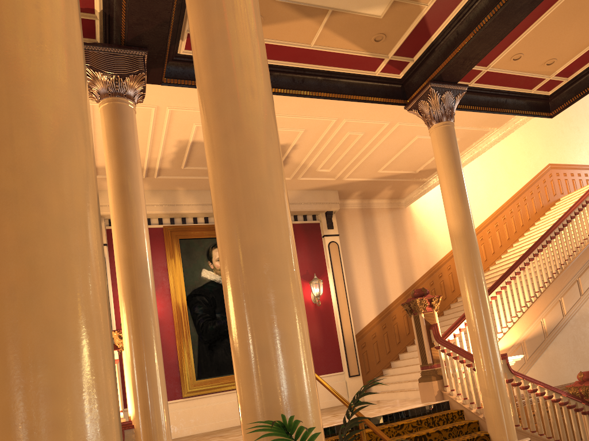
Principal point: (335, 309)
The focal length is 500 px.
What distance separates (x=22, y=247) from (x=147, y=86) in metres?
6.49

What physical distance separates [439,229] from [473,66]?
22.0 ft

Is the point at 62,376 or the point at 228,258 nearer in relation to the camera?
the point at 62,376

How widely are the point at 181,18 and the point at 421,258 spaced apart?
339 inches

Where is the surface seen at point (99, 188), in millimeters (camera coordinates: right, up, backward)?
(-4377, 2241, -9259)

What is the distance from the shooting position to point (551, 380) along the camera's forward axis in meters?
8.74

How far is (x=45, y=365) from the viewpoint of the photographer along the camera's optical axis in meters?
1.00

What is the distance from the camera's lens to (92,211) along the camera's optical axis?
119 cm

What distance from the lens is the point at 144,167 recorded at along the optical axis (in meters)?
8.75

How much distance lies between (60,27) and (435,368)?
23.1ft

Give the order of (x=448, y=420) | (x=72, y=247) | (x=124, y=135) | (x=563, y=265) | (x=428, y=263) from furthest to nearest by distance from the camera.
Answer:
(x=428, y=263) → (x=563, y=265) → (x=448, y=420) → (x=124, y=135) → (x=72, y=247)

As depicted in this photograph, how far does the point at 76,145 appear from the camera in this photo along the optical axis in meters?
1.16

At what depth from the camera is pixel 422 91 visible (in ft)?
22.8

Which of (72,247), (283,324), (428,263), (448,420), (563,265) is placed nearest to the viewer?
(72,247)

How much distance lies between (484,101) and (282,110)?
3196 mm

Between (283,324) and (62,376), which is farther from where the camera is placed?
(283,324)

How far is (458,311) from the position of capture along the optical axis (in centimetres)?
1176

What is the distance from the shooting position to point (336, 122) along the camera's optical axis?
8.35 m

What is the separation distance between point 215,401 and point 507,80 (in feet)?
24.9

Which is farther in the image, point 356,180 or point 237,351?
point 356,180

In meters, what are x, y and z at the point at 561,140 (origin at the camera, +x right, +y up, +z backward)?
(7.10, 5.34, -15.78)

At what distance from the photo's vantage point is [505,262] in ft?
42.8

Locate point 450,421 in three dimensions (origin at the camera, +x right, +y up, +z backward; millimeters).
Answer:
(1672, -1581, -7065)
